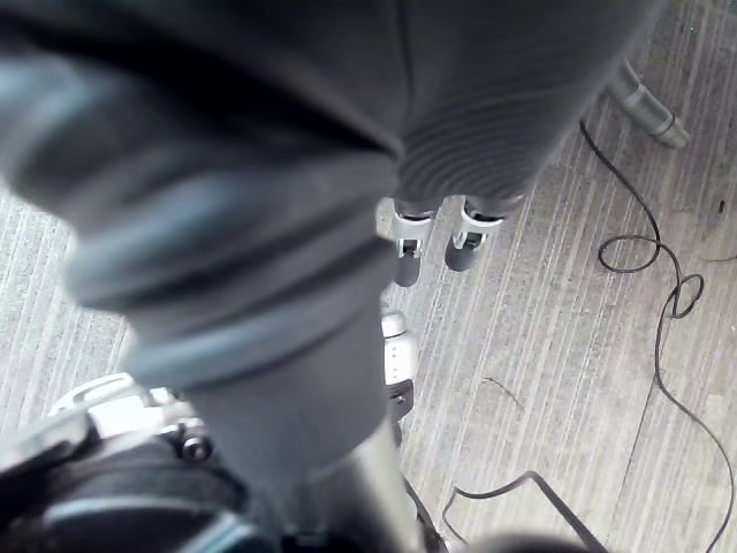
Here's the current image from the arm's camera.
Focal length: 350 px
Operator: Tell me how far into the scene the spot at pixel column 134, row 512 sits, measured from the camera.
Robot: 8.1 cm.
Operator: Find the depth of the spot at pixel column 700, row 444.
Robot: 63.8 cm.
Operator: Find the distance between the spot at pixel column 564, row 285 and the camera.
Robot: 59.0 cm.
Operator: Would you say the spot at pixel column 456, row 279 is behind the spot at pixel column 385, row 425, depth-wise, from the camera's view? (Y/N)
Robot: Y.
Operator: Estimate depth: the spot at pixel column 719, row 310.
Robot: 61.0 cm.
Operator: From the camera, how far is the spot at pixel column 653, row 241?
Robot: 59.9 cm.
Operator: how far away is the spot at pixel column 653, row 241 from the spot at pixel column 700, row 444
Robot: 39.5 cm.
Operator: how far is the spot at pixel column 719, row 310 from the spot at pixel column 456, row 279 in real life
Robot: 48.0 cm.
